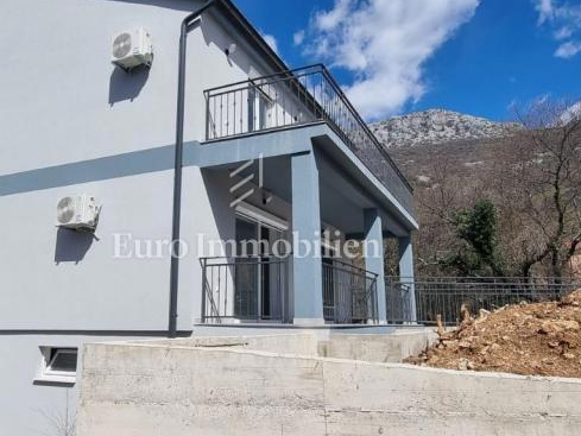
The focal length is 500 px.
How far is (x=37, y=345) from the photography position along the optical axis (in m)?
7.31

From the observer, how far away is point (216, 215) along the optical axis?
25.2ft

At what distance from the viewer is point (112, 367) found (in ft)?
12.1

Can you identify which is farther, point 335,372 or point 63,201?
point 63,201

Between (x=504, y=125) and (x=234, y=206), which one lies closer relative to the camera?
(x=234, y=206)

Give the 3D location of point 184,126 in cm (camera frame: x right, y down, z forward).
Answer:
(-160, -136, 727)

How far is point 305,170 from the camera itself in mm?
6758

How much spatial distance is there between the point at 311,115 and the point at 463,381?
35.9ft

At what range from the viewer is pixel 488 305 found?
527 inches

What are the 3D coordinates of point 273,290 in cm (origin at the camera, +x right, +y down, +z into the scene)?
(-33, 126, 880)

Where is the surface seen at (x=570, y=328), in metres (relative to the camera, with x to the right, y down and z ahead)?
(2.49, 0.99, 4.76)

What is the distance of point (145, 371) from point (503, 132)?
22775 millimetres

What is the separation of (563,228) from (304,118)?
462 inches

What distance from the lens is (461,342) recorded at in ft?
17.5

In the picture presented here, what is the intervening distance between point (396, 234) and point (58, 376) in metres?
8.92

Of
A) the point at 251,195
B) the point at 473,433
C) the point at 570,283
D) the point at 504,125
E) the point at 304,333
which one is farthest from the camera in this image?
the point at 504,125

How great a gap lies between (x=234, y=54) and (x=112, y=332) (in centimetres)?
539

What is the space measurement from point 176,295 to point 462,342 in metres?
3.60

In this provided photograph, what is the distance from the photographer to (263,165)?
776 cm

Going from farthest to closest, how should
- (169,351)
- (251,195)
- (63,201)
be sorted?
(251,195), (63,201), (169,351)

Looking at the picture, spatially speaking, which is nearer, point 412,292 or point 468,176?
point 412,292

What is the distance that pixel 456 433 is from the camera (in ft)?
9.39

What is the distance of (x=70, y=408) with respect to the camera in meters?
6.76
